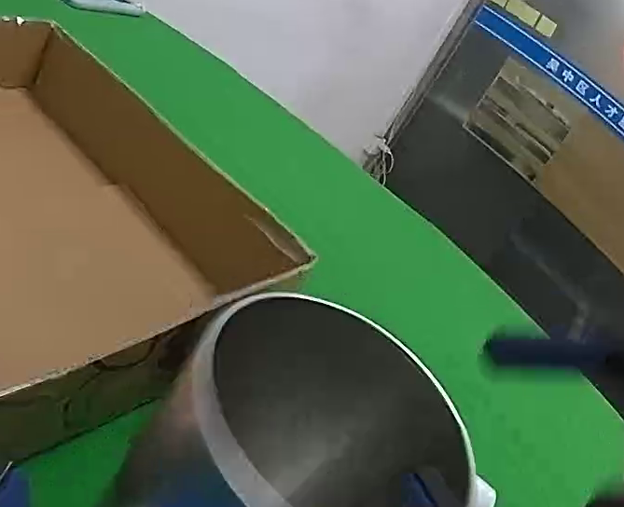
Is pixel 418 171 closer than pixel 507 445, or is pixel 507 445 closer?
pixel 507 445

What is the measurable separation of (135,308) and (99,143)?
155 mm

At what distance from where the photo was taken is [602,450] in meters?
0.532

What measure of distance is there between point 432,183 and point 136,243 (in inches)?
88.70

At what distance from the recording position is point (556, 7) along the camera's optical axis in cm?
204.3

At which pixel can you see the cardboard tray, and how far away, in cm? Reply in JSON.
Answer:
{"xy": [115, 116], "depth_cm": 40.0}

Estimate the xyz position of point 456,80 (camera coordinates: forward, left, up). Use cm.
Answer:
(235.0, -63.6, 74.1)

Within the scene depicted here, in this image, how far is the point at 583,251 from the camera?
7.202 feet

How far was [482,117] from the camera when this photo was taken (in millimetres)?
2330

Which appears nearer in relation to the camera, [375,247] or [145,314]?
[145,314]

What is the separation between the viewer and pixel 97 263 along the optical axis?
0.341 metres

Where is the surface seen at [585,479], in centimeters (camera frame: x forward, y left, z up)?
(46.8, -26.6, -20.0)

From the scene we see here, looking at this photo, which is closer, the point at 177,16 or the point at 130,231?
the point at 130,231

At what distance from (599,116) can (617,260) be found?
1.864ft

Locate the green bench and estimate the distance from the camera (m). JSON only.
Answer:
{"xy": [301, 153], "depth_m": 0.705}

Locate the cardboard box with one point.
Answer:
(59,387)

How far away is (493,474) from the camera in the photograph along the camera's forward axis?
0.399 meters

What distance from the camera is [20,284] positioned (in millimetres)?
293

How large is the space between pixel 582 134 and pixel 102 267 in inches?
87.01

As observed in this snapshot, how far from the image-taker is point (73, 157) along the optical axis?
41.3cm

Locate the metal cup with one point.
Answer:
(283,471)
